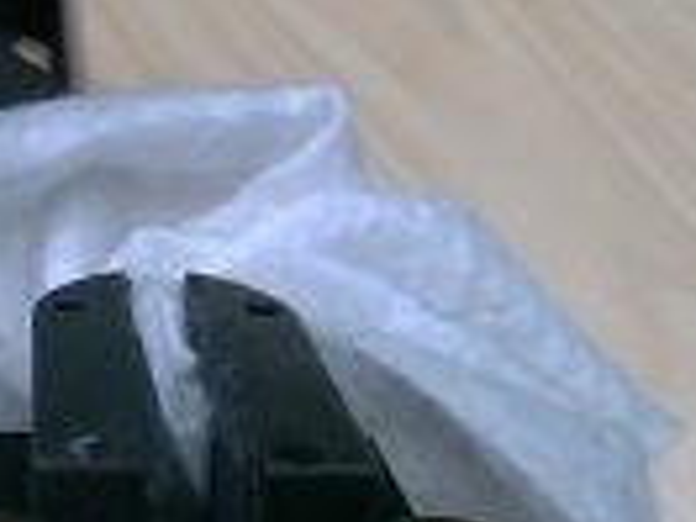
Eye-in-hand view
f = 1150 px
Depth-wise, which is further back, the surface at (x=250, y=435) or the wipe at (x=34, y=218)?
Looks like the wipe at (x=34, y=218).

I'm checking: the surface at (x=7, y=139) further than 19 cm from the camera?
no

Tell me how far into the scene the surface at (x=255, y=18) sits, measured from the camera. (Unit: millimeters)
255 mm or so.

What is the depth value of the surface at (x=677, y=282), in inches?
About 8.7 in from the camera.

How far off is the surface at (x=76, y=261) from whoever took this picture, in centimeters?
9.8 cm or so.

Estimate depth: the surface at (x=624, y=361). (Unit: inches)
Maybe 8.2 in.

